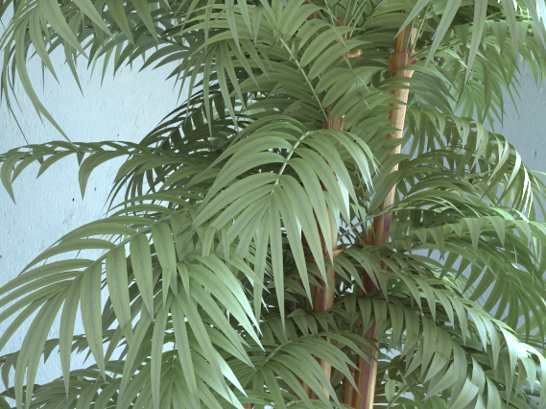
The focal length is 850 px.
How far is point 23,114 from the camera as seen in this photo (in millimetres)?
1934

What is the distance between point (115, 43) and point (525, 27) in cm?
58

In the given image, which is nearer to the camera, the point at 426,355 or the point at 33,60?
the point at 426,355

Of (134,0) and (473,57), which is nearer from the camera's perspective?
(473,57)

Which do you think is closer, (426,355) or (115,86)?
(426,355)

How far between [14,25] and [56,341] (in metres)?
0.44

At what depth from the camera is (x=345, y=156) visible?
1024mm

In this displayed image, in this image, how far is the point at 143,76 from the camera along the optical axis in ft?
6.95

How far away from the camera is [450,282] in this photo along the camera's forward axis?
4.27 ft

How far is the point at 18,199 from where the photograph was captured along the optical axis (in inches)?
76.0

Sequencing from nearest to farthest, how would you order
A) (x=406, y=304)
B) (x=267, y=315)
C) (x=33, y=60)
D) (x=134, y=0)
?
(x=134, y=0)
(x=406, y=304)
(x=267, y=315)
(x=33, y=60)

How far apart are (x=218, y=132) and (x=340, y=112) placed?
212 millimetres

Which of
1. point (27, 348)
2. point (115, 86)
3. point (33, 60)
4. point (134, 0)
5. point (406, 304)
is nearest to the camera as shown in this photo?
point (27, 348)

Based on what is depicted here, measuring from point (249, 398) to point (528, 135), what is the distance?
1.40 meters

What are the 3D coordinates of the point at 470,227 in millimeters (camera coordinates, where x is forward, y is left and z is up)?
(954, -220, -25)

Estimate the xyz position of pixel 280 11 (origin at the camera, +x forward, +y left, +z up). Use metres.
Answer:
(0.83, -0.01, 0.19)

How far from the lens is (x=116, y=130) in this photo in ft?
6.81

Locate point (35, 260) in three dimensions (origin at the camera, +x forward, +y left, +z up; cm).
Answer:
(76, 21, -5)

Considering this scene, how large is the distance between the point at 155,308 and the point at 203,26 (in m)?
0.30

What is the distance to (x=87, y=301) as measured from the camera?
27.7 inches

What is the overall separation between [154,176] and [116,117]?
0.58 ft

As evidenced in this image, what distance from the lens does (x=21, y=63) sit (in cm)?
68

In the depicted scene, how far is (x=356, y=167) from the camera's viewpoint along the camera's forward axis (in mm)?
1059
